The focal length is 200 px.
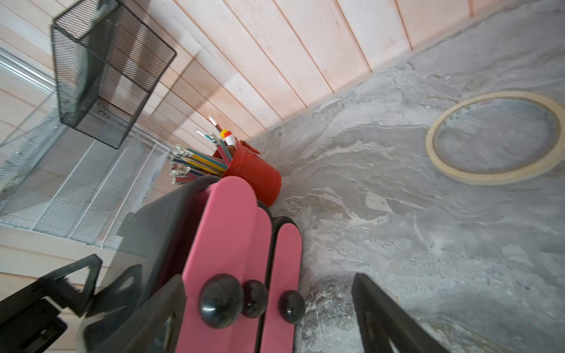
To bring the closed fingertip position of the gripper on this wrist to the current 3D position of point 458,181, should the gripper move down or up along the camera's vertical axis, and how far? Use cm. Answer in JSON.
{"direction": "up", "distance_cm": 4.4}

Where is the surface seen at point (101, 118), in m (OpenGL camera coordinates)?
(-0.489, 0.150, -0.568)

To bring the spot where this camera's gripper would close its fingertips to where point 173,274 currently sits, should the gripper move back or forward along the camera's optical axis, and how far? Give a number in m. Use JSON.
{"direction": "forward", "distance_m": 0.052}

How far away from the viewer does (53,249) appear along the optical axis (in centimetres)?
55.1

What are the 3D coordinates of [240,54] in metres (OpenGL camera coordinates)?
(-0.065, 0.236, -0.418)

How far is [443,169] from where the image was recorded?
0.656 feet

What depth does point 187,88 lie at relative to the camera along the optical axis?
526 millimetres

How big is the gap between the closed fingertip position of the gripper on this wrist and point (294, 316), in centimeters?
15.6

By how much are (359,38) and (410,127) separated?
183 mm

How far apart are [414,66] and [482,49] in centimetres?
7.0

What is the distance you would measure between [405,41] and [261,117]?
0.336 m

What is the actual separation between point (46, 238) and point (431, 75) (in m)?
0.928

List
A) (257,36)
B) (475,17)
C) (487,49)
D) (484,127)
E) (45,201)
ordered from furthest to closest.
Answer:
(45,201) → (257,36) → (475,17) → (487,49) → (484,127)

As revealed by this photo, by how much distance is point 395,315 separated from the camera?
0.215ft

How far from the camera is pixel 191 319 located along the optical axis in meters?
0.135

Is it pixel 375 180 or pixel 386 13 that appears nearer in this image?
pixel 375 180

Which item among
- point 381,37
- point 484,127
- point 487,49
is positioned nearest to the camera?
point 484,127

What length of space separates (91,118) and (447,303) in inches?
31.19

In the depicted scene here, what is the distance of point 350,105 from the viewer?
13.65 inches

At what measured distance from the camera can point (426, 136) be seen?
0.235 meters

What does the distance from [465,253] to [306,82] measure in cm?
37.1

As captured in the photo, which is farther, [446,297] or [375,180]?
[375,180]

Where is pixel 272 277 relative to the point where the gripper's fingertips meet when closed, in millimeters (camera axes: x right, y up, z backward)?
(1, -63, -136)

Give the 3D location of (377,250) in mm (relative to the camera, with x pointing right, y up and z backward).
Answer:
(119, -80, -219)

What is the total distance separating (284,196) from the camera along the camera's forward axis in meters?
0.371

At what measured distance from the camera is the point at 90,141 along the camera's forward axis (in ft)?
1.961

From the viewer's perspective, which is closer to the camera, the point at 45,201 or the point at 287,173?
the point at 287,173
